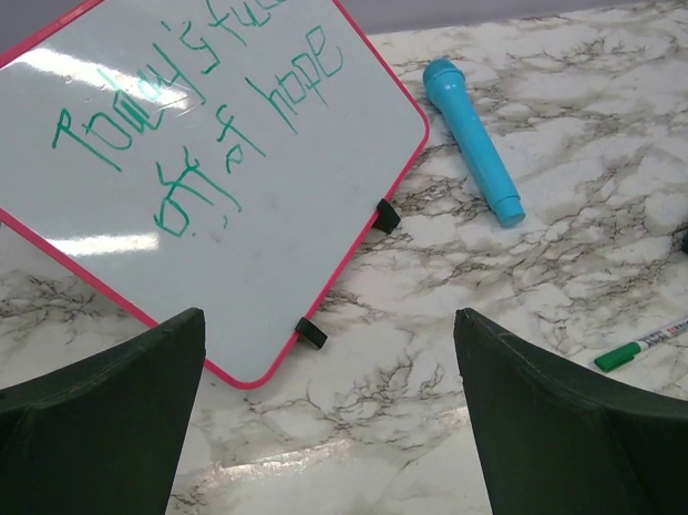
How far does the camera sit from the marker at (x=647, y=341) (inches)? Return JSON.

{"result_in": 15.2}

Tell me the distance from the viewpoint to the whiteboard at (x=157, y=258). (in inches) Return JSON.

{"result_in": 12.4}

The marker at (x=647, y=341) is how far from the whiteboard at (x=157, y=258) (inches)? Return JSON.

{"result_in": 16.7}

